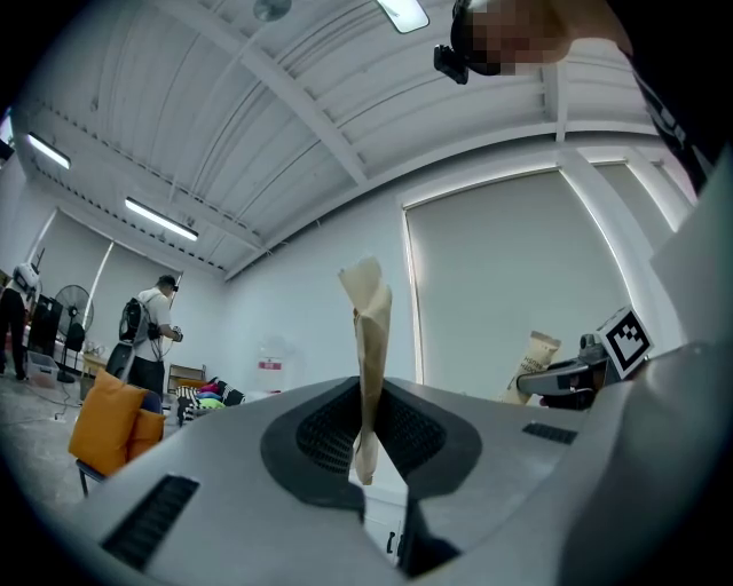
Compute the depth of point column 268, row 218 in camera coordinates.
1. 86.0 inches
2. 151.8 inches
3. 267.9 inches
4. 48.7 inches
1
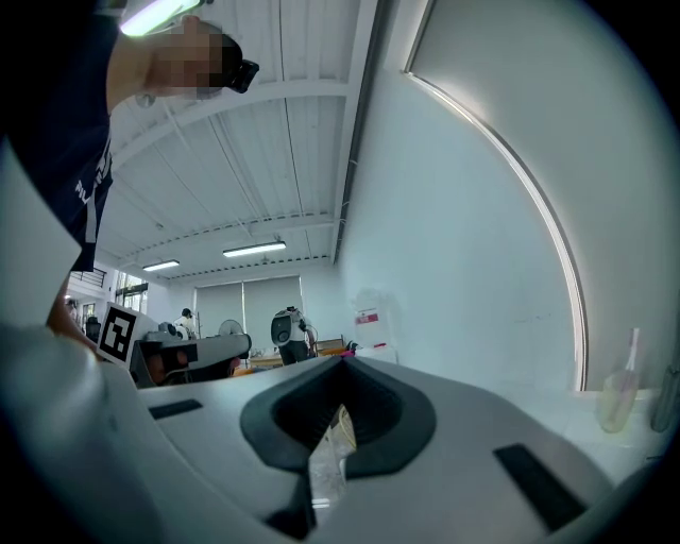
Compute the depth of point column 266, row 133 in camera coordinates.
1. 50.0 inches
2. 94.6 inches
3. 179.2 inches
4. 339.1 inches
1
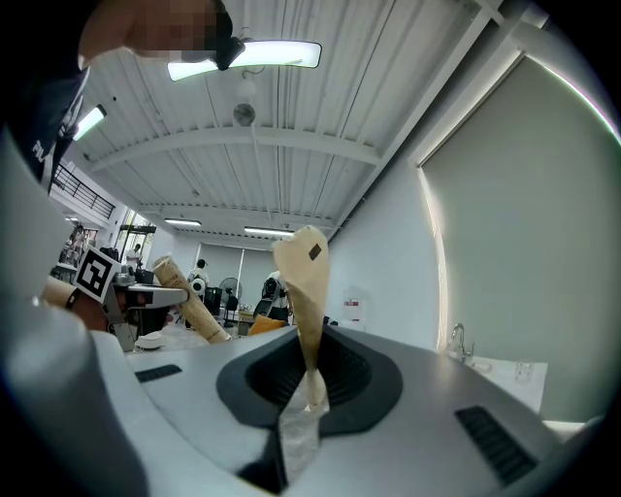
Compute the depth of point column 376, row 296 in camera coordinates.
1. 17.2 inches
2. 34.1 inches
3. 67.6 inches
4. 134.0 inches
3
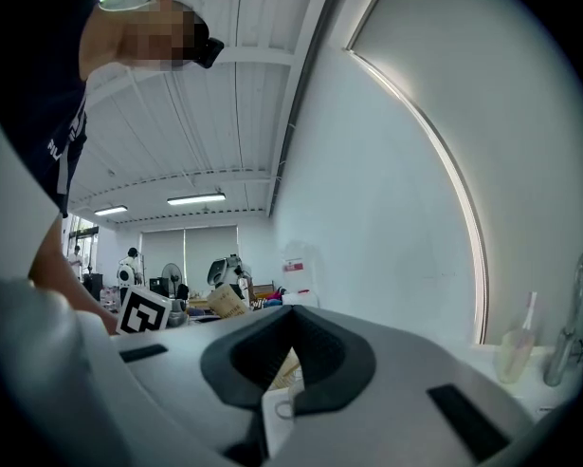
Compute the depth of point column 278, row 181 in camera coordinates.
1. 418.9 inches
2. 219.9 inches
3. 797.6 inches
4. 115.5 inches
4
